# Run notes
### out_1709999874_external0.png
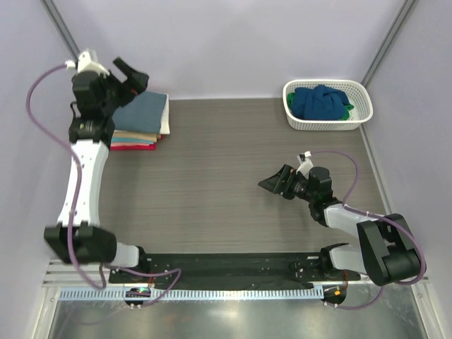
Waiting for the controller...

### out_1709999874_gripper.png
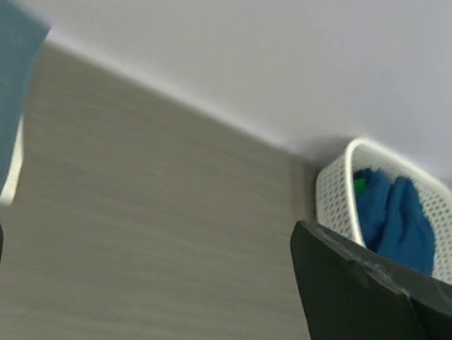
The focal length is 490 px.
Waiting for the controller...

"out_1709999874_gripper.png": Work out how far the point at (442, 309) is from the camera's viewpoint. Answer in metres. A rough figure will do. 0.08 m
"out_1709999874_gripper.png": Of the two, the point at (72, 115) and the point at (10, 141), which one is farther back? The point at (72, 115)
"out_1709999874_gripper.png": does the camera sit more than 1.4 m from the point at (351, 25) No
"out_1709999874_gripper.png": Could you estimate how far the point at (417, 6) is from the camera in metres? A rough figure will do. 0.59 m
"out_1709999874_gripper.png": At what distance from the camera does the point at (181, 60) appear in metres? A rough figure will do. 0.64 m
